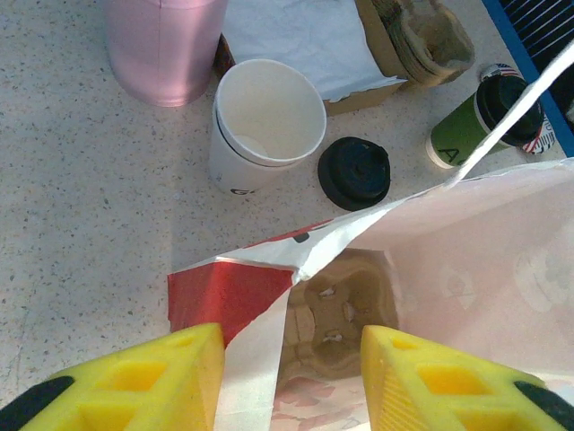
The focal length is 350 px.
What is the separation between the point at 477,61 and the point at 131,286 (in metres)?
0.63

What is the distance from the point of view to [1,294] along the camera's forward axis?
0.916ft

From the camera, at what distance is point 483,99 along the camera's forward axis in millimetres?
389

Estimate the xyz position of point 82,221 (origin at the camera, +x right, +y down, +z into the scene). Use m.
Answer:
(-0.185, 0.006, 0.313)

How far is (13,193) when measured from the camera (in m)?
0.30

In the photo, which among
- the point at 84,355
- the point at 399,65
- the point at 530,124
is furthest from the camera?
the point at 399,65

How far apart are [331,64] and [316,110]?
0.590 feet

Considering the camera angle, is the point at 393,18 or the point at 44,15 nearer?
the point at 44,15

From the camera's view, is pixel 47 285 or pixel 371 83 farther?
pixel 371 83

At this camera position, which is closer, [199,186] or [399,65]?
[199,186]

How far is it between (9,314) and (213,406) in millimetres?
284

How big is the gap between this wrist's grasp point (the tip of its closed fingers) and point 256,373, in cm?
1.5

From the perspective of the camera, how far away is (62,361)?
0.28 m

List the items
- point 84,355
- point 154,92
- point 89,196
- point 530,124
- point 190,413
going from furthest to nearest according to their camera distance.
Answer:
point 530,124 > point 154,92 > point 89,196 > point 84,355 > point 190,413

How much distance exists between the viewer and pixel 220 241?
1.158ft

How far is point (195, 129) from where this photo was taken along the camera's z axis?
37.6cm

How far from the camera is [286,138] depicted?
1.064 ft

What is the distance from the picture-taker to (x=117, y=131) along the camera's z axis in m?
0.35

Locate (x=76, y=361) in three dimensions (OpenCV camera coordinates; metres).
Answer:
(-0.173, 0.121, 0.285)

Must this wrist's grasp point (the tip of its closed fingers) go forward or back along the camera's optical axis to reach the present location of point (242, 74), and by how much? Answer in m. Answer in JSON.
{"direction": "forward", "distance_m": 0.177}

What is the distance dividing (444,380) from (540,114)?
17.26 inches

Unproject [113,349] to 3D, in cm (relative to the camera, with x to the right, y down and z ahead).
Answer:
(-14.8, 11.5, 29.6)

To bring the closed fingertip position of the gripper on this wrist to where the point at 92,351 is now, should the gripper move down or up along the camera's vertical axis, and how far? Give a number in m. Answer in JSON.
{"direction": "down", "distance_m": 0.080}

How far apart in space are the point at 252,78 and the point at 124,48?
4.84 inches

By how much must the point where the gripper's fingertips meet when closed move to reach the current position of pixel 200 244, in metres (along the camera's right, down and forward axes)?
(-0.087, -0.005, 0.252)

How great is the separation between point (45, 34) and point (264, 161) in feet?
0.92

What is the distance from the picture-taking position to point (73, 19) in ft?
1.18
